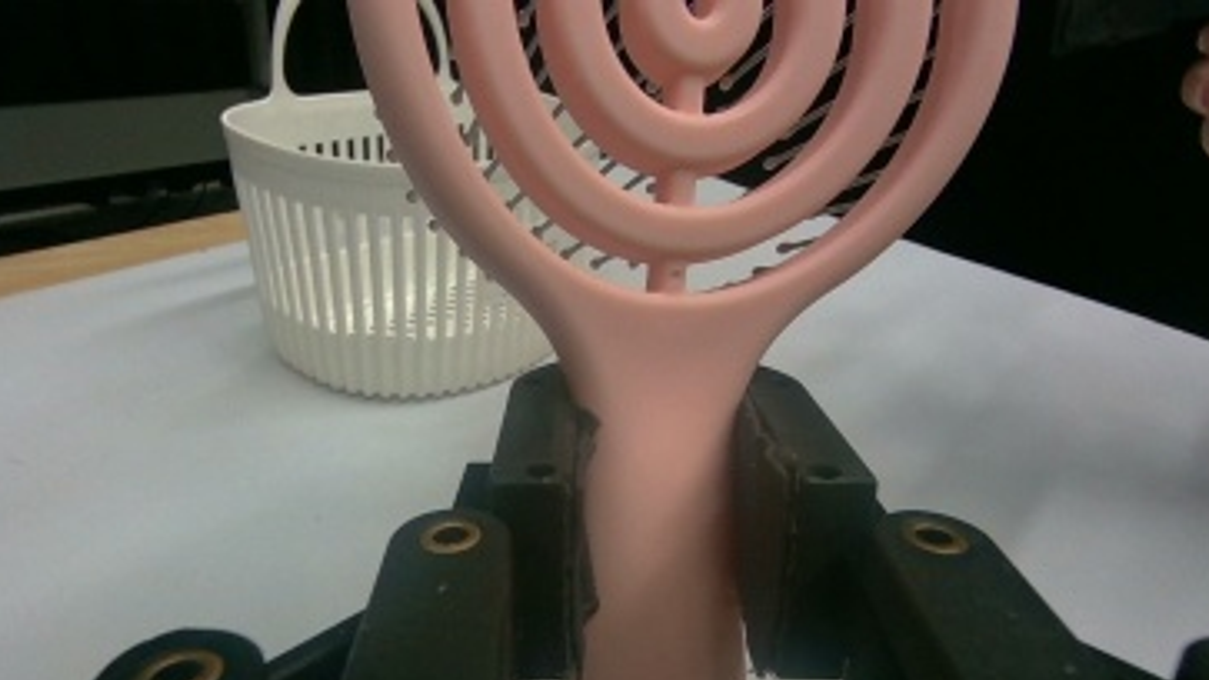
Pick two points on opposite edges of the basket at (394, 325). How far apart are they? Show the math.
Physical size: about 13.8 cm
Edges: (237, 106), (445, 391)
Size in pixels = sqrt((445 - 237)^2 + (391 - 106)^2) = 353 px
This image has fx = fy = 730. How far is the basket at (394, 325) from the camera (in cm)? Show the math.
Depth = focal length * physical size / size in pixels = 730 * 13.8 / 353 = 28.5 cm
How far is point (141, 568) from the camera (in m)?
0.22
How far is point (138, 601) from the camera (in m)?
0.21
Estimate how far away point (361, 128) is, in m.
0.33
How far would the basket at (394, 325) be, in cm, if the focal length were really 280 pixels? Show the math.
Depth = focal length * physical size / size in pixels = 280 * 13.8 / 353 = 10.9 cm
